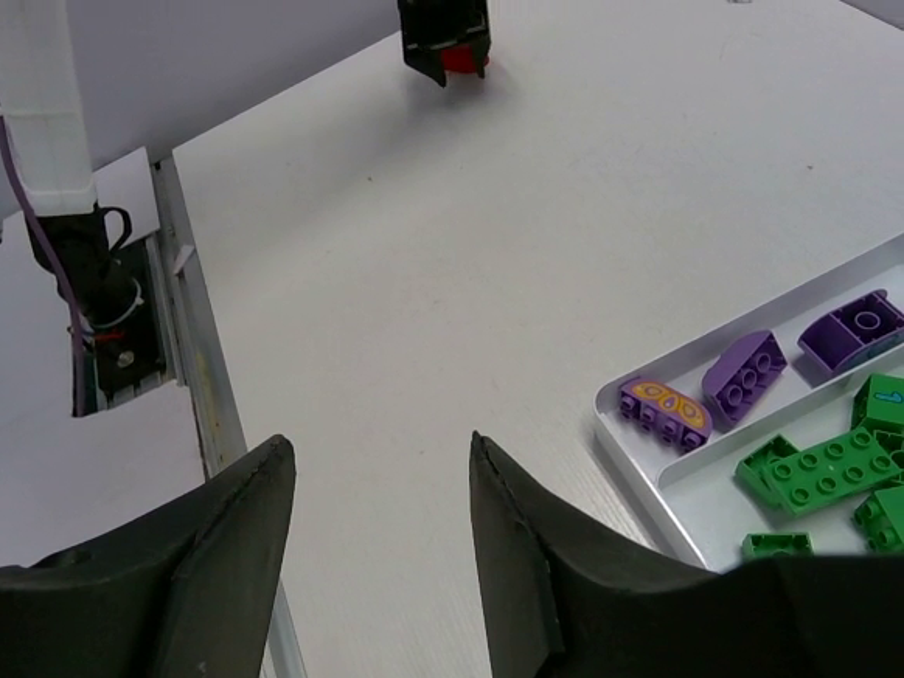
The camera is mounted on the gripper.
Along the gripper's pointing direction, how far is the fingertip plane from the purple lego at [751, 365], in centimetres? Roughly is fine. Still 18 cm.
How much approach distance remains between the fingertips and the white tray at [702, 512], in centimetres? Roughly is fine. The white tray at [702, 512]: 10 cm.
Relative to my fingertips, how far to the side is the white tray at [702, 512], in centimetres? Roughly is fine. Something like 19 cm right.
